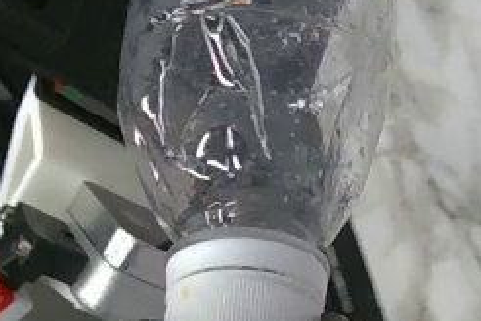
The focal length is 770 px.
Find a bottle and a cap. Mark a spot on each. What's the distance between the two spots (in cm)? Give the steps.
Bottle: pixel (262, 0), depth ≈ 15.3 cm
Cap: pixel (245, 292), depth ≈ 13.2 cm
Gap in the image plane ≈ 5.6 cm
Depth gap = 15.3 - 13.2 = 2.1 cm
Total distance = √(gap in the image plane² + depth gap²) = √(5.6² + 2.1²) = 6.0 cm
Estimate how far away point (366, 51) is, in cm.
16.2
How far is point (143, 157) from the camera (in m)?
0.157
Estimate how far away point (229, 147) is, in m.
0.145
